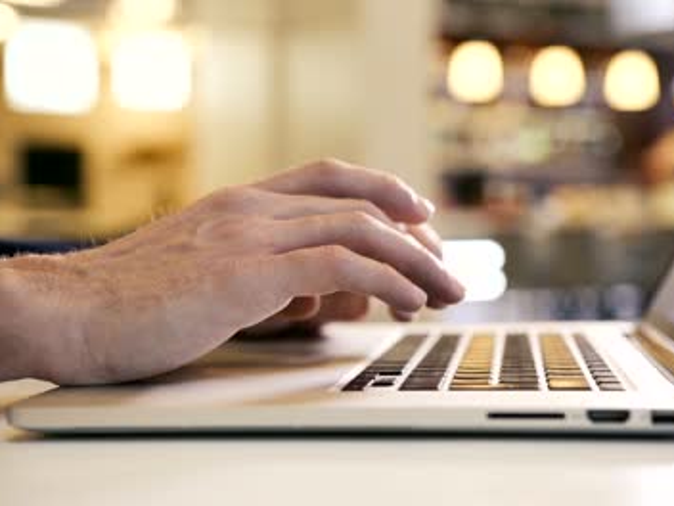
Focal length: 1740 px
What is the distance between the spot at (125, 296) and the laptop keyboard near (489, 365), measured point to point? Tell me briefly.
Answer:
Estimated: 0.131 metres.
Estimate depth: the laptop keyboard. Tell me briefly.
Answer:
0.611 metres.
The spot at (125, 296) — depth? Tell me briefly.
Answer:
Approximately 0.571 metres.
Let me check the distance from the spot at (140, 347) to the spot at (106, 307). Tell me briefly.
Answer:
~0.017 metres
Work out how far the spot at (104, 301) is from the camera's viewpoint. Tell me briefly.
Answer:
Estimated at 0.570 metres.
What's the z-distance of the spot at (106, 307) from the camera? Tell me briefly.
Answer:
Roughly 0.568 metres from the viewpoint.
